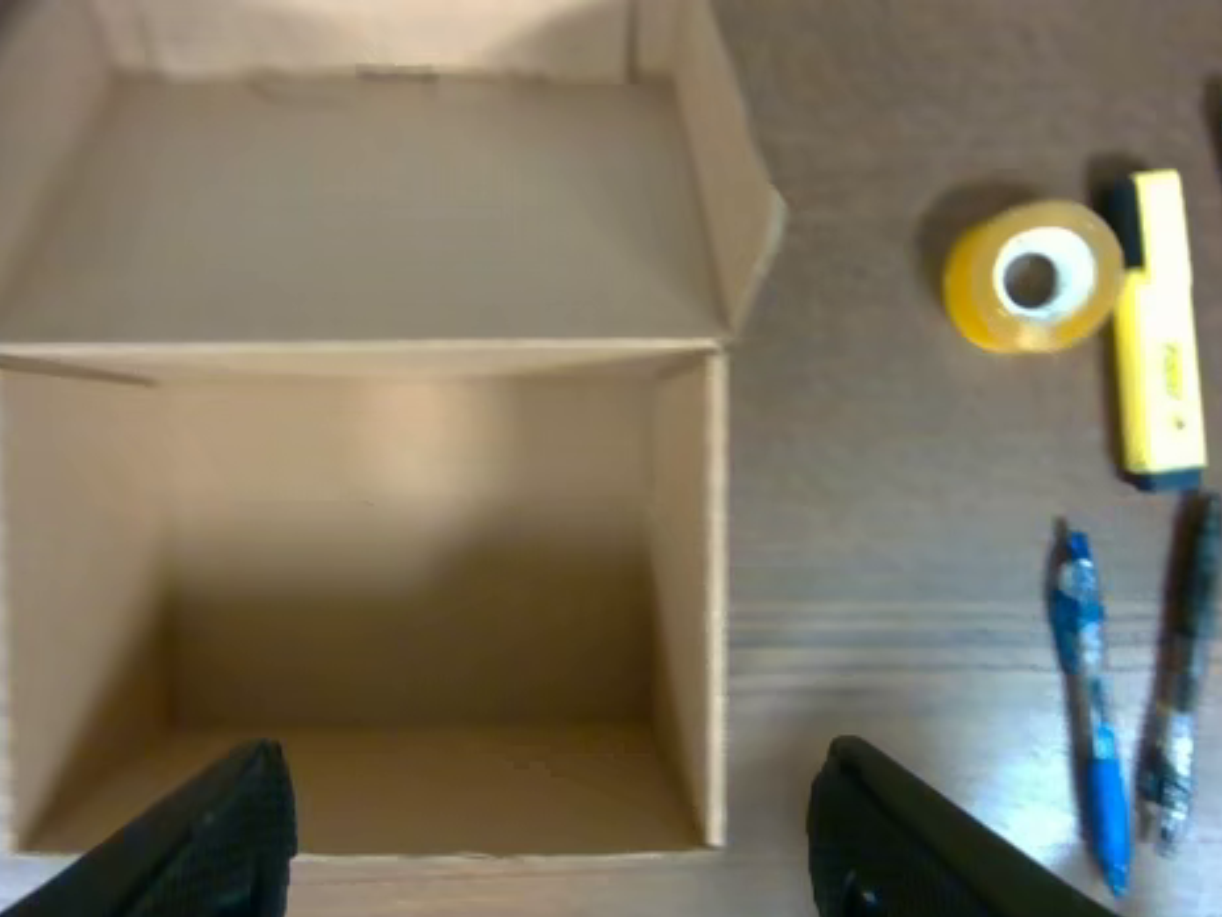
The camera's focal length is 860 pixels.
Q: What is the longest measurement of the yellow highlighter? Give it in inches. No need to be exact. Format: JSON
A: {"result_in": 5}
